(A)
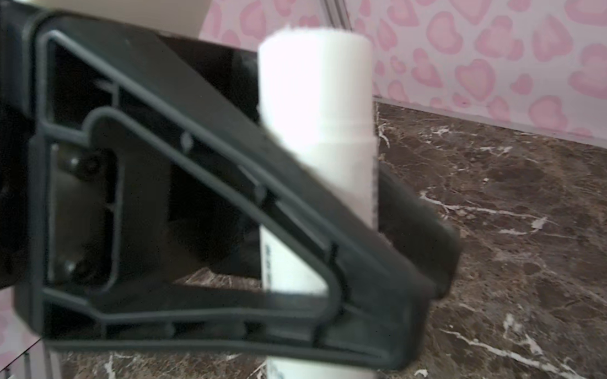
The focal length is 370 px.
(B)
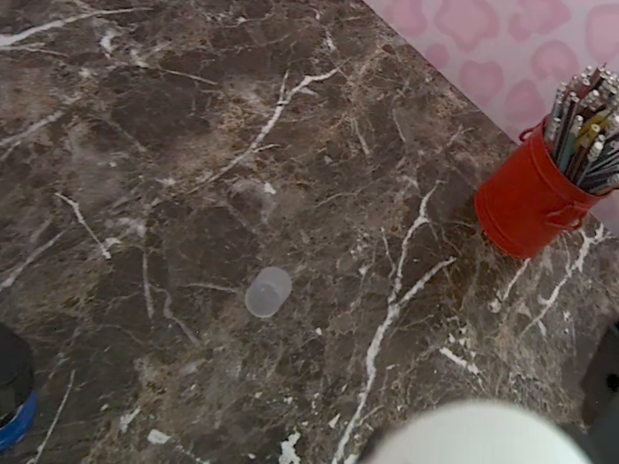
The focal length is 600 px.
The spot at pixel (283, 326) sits 47 cm from the camera.
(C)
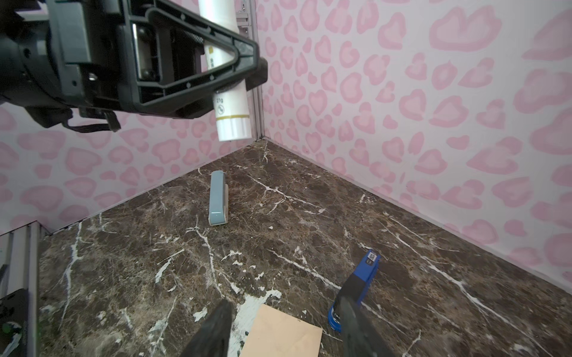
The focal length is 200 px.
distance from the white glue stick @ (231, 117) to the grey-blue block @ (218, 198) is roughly 39 cm
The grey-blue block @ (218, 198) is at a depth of 50 cm.
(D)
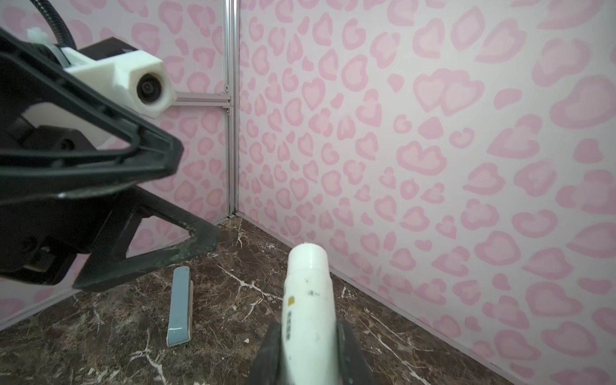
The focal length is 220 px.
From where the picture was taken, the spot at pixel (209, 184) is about 78 cm away.
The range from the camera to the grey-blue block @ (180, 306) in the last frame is 44 cm.
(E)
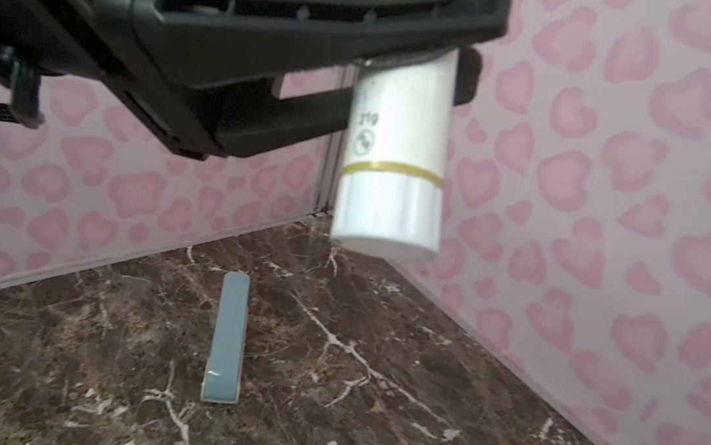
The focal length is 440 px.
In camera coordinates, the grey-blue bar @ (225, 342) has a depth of 47 cm.
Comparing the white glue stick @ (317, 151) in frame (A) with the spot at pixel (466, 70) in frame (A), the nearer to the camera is the white glue stick @ (317, 151) in frame (A).
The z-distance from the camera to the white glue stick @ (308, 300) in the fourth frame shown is 9 cm.
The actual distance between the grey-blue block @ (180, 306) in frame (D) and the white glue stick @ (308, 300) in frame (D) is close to 47 cm.
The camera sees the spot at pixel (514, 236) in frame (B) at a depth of 57 cm.
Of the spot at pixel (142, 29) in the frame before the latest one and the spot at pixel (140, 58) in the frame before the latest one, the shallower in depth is the spot at pixel (140, 58) in the frame before the latest one.
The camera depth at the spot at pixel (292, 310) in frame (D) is 9 cm.
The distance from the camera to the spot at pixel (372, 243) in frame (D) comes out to 60 cm.
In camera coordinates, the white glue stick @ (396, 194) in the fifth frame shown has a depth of 10 cm.
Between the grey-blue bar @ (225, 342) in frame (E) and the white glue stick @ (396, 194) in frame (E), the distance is 43 cm.
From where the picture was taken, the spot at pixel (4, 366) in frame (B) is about 34 cm away.
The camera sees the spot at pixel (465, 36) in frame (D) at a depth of 39 cm.
